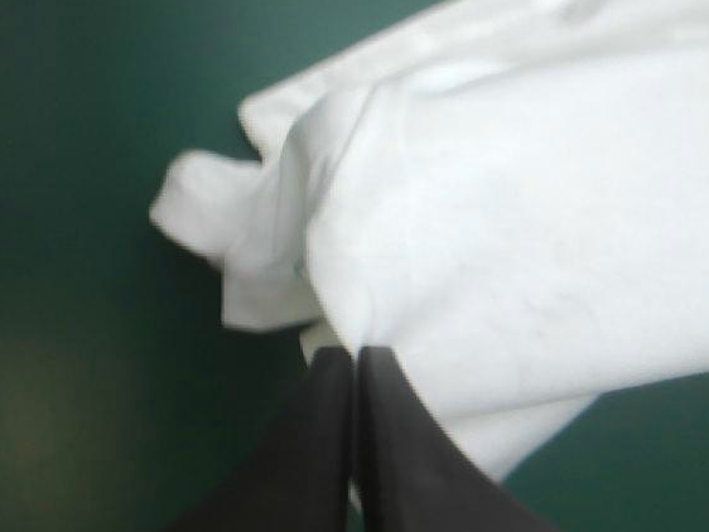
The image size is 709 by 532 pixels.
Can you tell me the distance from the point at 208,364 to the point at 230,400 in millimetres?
15

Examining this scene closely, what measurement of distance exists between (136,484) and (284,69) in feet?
0.53

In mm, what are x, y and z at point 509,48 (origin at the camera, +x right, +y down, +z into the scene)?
(58, -82, 231)

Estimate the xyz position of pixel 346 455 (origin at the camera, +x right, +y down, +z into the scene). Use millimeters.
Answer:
(-1, 29, 98)

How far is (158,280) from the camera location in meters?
0.23

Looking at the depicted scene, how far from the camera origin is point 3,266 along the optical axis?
22.3 centimetres

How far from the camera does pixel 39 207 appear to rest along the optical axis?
223mm

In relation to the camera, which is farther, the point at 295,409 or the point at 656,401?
the point at 656,401

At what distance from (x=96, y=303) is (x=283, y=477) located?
17.4 centimetres

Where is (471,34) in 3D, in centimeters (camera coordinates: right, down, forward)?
(4.4, -8.8, 23.3)

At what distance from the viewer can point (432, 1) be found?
236 mm

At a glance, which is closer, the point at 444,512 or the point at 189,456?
the point at 444,512

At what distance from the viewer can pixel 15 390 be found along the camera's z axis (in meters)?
0.23

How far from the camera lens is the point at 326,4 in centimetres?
23.3

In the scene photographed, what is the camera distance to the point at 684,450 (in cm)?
25.6

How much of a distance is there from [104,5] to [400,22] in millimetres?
109

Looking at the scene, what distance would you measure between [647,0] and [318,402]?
21.6 cm

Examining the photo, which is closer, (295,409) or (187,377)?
(295,409)

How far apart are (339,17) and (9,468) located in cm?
20.4

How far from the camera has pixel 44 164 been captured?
0.22 meters

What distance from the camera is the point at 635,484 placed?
25.5 centimetres
